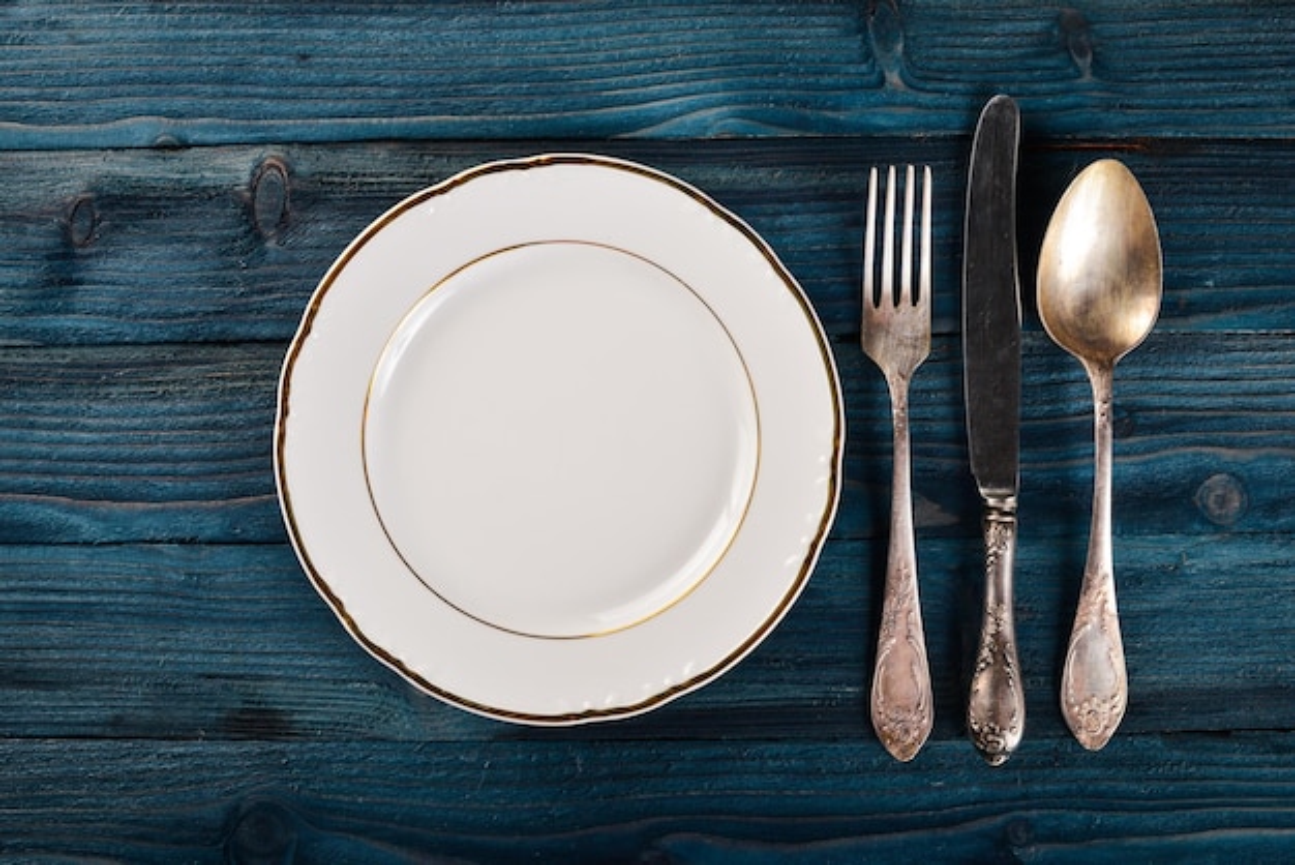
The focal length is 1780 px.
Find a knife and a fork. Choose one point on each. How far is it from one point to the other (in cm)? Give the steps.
Knife: at (994, 412), depth ≈ 63.1 cm
Fork: at (898, 365), depth ≈ 63.5 cm
Difference in the image plane ≈ 3.7 cm
Depth difference = 63.5 − 63.1 = 0.4 cm
Total distance = √(difference in the image plane² + depth difference²) = √(3.7² + 0.4²) = 3.7 cm
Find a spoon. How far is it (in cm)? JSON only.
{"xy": [1097, 334], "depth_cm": 63.3}
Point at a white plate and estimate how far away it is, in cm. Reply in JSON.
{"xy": [557, 437], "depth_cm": 63.4}
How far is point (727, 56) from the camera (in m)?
0.655
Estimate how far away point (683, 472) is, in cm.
63.2
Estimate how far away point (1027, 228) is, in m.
0.650
